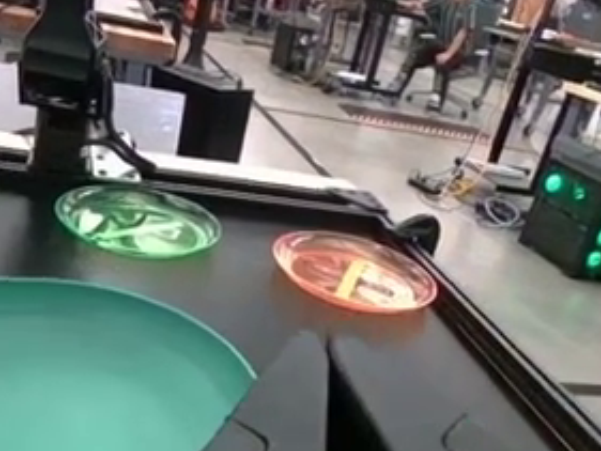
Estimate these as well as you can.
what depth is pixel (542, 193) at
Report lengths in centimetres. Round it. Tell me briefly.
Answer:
Roughly 380 centimeters from the viewpoint.
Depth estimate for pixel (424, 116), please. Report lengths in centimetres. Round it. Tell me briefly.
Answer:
That's 515 centimeters.
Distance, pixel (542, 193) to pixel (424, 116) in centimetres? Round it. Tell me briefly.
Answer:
approx 153 centimeters
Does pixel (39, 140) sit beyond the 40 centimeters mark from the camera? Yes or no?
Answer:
Yes
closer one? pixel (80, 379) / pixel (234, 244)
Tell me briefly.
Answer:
The closer one is pixel (80, 379).
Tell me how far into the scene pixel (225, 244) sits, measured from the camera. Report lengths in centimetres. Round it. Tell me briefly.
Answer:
It's 66 centimeters away.
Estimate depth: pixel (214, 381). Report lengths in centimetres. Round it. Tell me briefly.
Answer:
37 centimeters.
